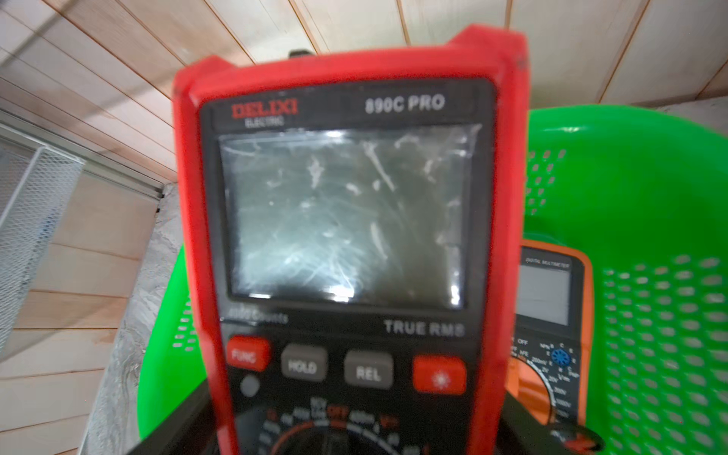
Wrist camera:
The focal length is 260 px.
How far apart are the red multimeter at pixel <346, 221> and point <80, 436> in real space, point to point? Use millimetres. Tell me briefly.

Approximately 684 millimetres.

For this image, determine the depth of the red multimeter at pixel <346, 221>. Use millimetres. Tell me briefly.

Close to 58 millimetres.

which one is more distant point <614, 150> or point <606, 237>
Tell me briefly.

I think point <606, 237>.

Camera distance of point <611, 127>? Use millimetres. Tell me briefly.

Approximately 133 millimetres.

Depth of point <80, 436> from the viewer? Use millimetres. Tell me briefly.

Around 434 millimetres.

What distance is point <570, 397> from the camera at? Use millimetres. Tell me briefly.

It's roughly 144 millimetres from the lens.

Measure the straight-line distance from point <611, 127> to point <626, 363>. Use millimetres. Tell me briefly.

125 millimetres or so.

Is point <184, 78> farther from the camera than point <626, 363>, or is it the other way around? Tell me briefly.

That would be point <626, 363>.

